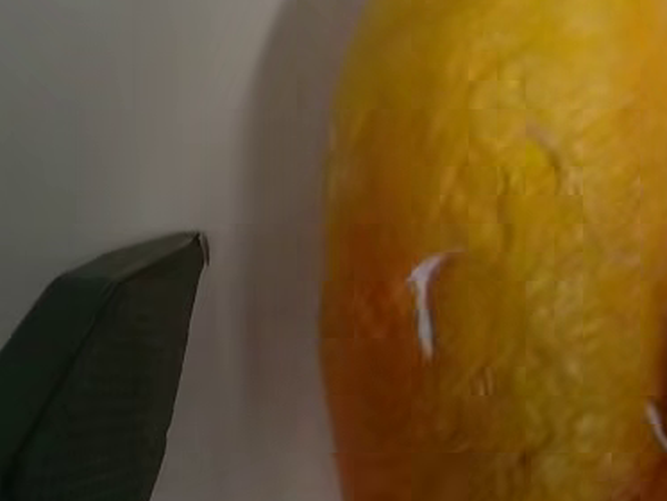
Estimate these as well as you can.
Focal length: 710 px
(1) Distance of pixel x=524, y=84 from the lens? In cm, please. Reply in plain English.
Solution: The camera is 6.4 cm from pixel x=524, y=84.
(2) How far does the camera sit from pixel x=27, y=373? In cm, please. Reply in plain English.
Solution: Approximately 6.5 cm.
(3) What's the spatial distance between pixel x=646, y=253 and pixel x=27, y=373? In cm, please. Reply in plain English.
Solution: I'd say 5.8 cm.
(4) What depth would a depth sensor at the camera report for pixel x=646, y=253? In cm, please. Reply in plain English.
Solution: It's 6.8 cm away.
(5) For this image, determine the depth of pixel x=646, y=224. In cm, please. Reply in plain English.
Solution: 6.8 cm, roughly.
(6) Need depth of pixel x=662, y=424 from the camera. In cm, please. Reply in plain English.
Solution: About 7.0 cm from the camera.
